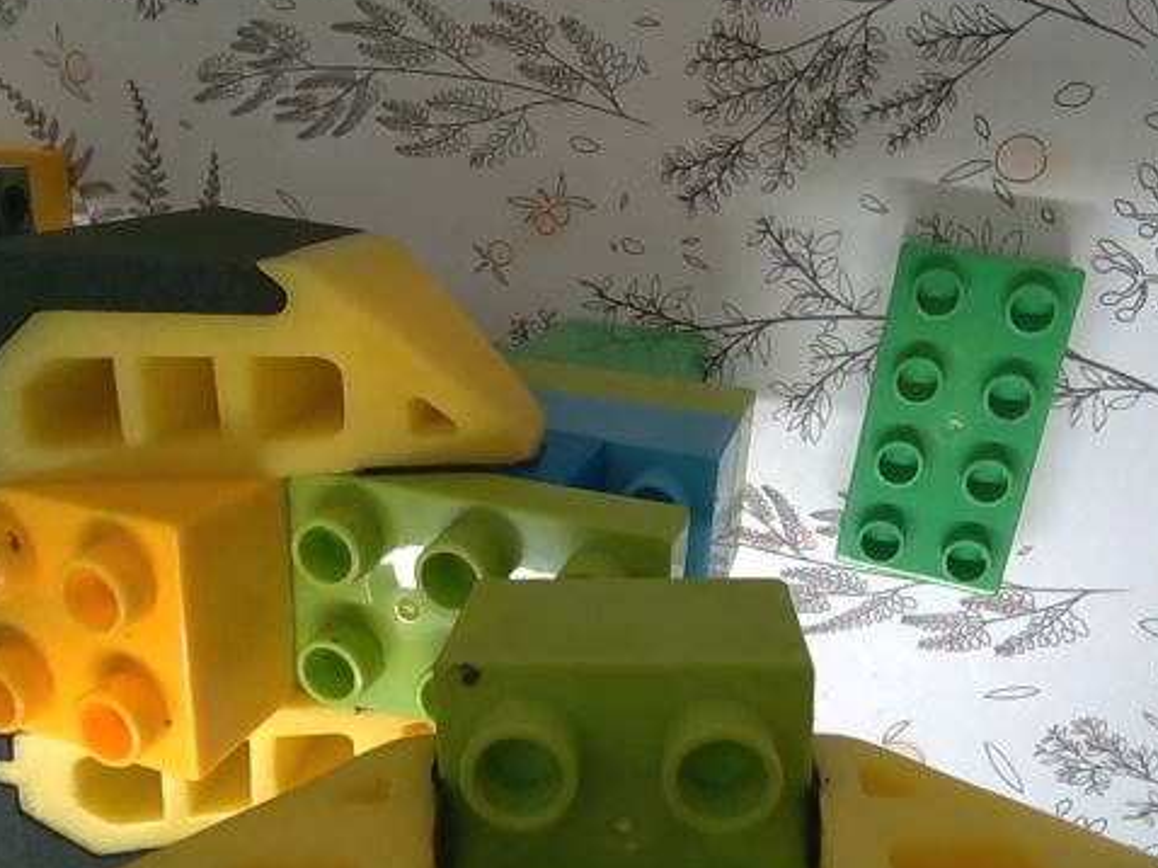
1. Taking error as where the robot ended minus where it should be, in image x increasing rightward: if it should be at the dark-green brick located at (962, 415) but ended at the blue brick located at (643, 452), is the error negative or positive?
negative
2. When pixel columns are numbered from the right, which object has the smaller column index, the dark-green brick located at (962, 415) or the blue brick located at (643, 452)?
the dark-green brick
